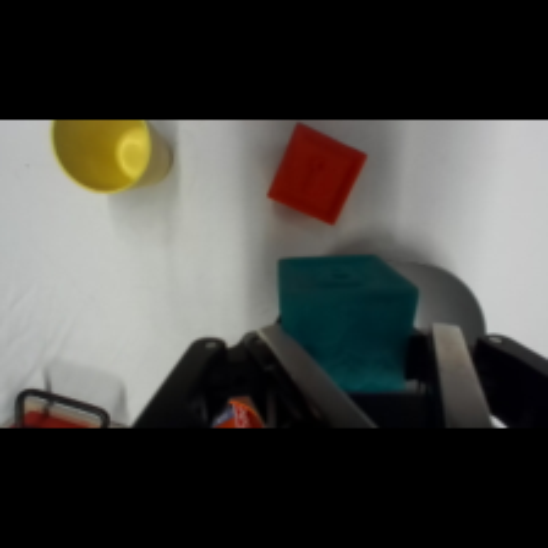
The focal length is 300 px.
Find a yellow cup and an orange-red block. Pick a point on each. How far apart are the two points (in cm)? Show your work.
Yellow cup: at (103, 152), depth ~ 28.9 cm
Orange-red block: at (316, 172), depth ~ 21.0 cm
Gap in the image plane ~ 20.3 cm
Depth gap = 28.9 - 21.0 = 7.9 cm
Total distance = sqrt(gap in the image plane**2 + depth gap**2) = sqrt(20.3**2 + 7.9**2) = 21.8 cm
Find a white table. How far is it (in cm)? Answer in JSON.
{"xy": [184, 270], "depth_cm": 33.5}
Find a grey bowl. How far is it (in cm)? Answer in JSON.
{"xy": [446, 294], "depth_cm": 30.1}
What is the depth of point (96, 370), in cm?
36.2
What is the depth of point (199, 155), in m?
0.309
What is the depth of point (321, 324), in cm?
11.5
